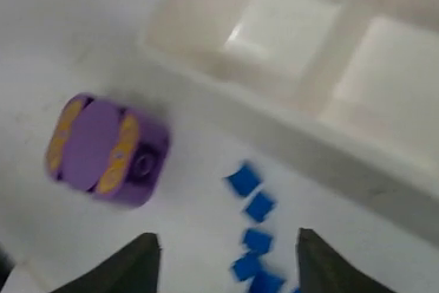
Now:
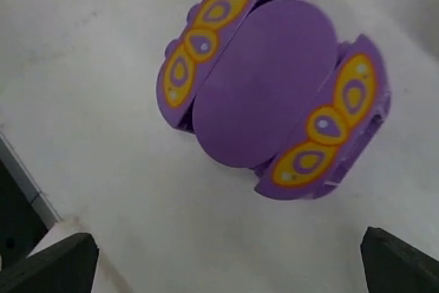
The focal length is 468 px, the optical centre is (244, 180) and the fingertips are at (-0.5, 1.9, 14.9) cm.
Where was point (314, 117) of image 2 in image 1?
[112, 153]
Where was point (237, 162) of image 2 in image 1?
[84, 187]
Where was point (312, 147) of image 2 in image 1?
[113, 167]
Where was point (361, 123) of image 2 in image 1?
[134, 147]
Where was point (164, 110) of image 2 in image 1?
[50, 172]
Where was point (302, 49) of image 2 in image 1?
[104, 121]
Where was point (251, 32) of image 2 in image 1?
[83, 120]
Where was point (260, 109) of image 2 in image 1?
[90, 156]
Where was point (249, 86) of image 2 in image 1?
[85, 147]
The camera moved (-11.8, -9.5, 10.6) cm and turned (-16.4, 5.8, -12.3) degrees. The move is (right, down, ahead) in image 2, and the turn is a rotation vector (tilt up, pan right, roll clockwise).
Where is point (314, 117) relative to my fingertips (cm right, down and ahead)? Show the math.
Same point in image 1: (112, 153)
Lens distortion: small
Without the rotation = (112, 153) rotated by (16.4, -5.8, 12.3) degrees = (73, -27)
Disparity in x = 73 - 314 = -241 px
Pixels from centre = 73 - 244 = -171 px
Depth = (focal length * move right - pixels from centre * move ahead) / disparity = (468 * (-11.8) - (-171) * 10.6) / (-241) = (-5522.4 - (-1812.6)) / (-241) = -3709.8 / (-241) = 15.4 cm
Right of the camera = (x - centre x) * depth / focal length = (314 - 244) * 15.4 / 468 = 2.3 cm
Down from the camera = (y - centre y) * depth / focal length = (117 - 180) * 15.4 / 468 = -2.1 cm
From the fingertips = (right, down, depth) - fingertips = (2.3, -2.1, 15.4) - (-0.5, 1.9, 14.9) = (2.8, -4.0, 0.5) cm
Would closing now pinch that exact spot? no
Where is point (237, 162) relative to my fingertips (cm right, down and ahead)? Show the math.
Same point in image 1: (84, 187)
Lens distortion: small
Without the rotation = (84, 187) rotated by (16.4, -5.8, 12.3) degrees = (37, 4)
Disparity in x = 37 - 237 = -200 px
Pixels from centre = 37 - 244 = -207 px
Depth = (focal length * move right - pixels from centre * move ahead) / disparity = (468 * (-11.8) - (-207) * 10.6) / (-200) = (-5522.4 - (-2194.2)) / (-200) = -3328.2 / (-200) = 16.6 cm
Right of the camera = (x - centre x) * depth / focal length = (237 - 244) * 16.6 / 468 = -0.2 cm
Down from the camera = (y - centre y) * depth / focal length = (162 - 180) * 16.6 / 468 = -0.6 cm
From the fingertips = (right, down, depth) - fingertips = (-0.2, -0.6, 16.6) - (-0.5, 1.9, 14.9) = (0.3, -2.5, 1.7) cm
Would closing now pinch that exact spot? no
